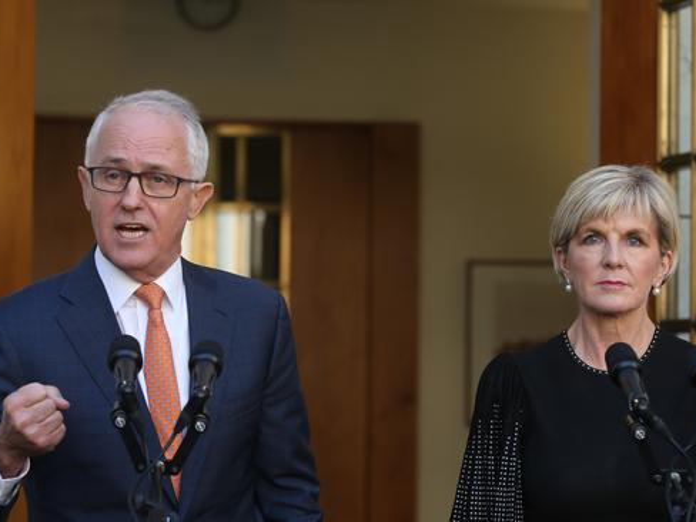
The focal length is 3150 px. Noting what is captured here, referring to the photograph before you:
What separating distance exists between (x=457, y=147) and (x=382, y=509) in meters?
1.73

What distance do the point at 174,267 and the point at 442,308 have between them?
327 inches

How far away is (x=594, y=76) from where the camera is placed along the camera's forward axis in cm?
1027

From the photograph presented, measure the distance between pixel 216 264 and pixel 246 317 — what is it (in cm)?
800

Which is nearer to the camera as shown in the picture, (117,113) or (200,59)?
(117,113)

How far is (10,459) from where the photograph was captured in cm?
515

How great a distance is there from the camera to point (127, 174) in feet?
18.3

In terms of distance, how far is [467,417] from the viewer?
13934mm

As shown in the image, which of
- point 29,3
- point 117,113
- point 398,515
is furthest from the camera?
point 398,515

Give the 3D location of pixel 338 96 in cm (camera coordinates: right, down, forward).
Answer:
(-4, -73, 1387)

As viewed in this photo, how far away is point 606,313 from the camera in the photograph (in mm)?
5989

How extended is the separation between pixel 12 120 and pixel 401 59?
6.36 metres

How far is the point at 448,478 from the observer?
13.8 metres

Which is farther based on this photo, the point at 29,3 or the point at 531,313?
the point at 531,313

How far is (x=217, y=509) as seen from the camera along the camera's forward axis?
18.3 feet

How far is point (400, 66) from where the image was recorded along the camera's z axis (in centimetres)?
1404

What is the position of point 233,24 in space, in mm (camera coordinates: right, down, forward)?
(-501, -1030, 13746)

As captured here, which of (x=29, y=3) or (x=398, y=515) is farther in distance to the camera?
(x=398, y=515)

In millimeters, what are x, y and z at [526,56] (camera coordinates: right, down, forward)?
(812, -928, 14283)

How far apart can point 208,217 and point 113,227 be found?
8.23 meters

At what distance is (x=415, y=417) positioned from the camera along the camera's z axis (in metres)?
13.7

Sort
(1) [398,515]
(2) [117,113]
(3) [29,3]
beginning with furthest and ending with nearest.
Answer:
(1) [398,515] > (3) [29,3] > (2) [117,113]

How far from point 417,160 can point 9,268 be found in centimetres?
626
